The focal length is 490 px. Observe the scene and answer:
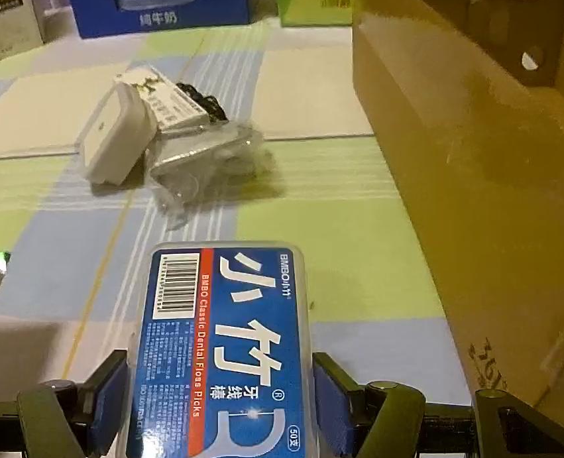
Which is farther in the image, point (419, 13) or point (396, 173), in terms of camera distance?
point (396, 173)

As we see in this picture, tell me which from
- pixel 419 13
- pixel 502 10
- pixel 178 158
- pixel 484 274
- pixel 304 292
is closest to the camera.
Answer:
pixel 304 292

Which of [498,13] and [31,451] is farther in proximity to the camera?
[498,13]

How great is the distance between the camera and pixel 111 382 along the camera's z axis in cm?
11.0

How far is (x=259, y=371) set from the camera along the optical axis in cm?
12.3

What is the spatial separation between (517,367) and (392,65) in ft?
0.63

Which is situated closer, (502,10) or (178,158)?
(178,158)

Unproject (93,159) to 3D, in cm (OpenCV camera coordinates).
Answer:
(-12.7, -4.8, 31.8)

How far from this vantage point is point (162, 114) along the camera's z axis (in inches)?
14.04

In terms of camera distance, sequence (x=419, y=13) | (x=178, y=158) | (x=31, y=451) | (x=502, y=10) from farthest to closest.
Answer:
(x=502, y=10) → (x=178, y=158) → (x=419, y=13) → (x=31, y=451)

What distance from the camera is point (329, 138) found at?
1.212 ft

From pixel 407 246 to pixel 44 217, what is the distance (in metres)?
0.24

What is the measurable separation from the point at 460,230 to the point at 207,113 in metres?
0.22

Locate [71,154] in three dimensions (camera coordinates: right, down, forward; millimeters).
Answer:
(-170, -62, 376)

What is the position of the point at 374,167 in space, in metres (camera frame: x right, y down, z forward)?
(0.065, -0.043, 0.339)

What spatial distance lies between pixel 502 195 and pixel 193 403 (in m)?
0.12

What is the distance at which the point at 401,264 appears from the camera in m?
0.27

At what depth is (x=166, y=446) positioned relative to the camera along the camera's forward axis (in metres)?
0.11

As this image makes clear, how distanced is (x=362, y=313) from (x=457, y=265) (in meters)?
0.06

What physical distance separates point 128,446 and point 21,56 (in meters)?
0.62

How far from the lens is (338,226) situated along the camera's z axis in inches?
11.64

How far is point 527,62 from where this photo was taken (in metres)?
0.41

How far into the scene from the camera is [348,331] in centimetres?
23.7
